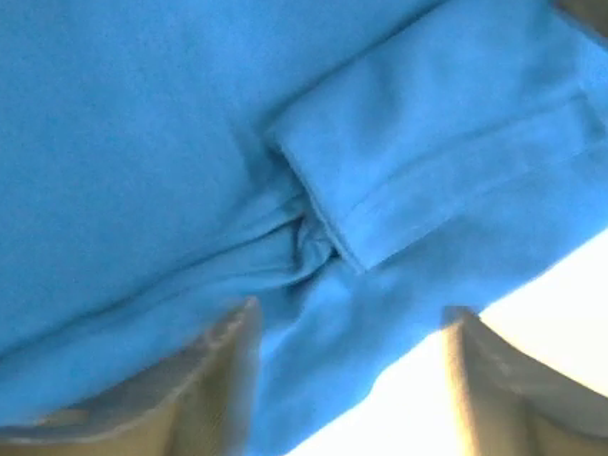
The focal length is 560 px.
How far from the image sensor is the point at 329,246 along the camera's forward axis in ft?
0.761

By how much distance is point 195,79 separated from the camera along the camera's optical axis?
21.0 centimetres

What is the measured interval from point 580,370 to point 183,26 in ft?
0.899

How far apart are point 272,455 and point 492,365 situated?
0.153m

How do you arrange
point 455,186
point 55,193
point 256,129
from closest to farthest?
point 55,193 < point 256,129 < point 455,186

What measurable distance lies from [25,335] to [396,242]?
0.141 m

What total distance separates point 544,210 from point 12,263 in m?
0.224

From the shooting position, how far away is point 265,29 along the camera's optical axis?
217 millimetres

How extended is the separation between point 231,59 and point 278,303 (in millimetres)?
96

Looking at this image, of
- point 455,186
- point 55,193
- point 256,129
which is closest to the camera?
point 55,193

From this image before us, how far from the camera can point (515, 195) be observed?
0.869 feet

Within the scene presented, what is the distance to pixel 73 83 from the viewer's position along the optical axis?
19.6 centimetres

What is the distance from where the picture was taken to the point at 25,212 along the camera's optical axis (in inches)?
7.65

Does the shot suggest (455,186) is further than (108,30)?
Yes

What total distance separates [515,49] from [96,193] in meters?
0.190

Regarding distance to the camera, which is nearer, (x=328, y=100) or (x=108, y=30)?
(x=108, y=30)

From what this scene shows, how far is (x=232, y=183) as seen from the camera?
217 millimetres

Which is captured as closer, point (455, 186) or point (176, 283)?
point (176, 283)

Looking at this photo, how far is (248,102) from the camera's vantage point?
0.714 ft

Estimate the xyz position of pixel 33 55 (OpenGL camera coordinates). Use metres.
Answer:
(-0.086, 0.055, -0.191)

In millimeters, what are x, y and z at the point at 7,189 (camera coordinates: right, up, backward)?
(-95, 12, -192)

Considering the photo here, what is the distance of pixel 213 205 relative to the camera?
215 mm

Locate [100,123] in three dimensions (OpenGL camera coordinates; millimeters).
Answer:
(-68, 35, -200)
